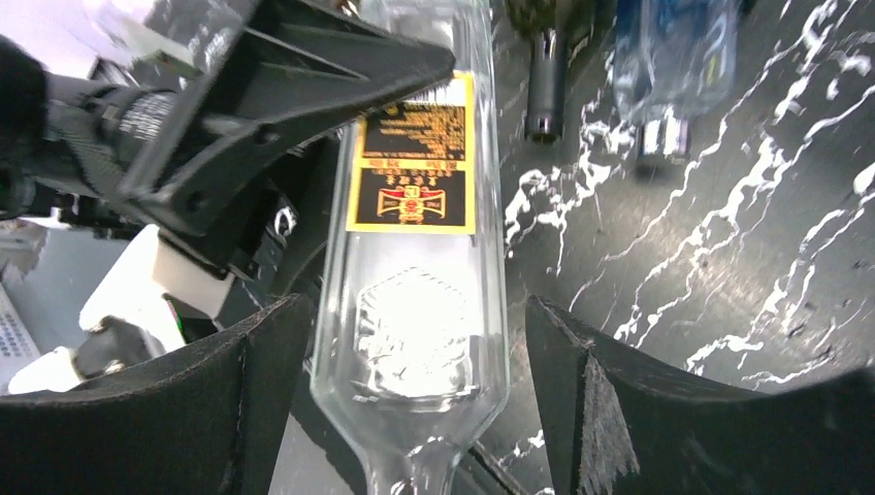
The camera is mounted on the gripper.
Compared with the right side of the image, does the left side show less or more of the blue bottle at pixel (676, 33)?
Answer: Less.
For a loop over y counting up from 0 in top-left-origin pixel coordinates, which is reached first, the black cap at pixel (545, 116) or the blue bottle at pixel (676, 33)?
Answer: The blue bottle.
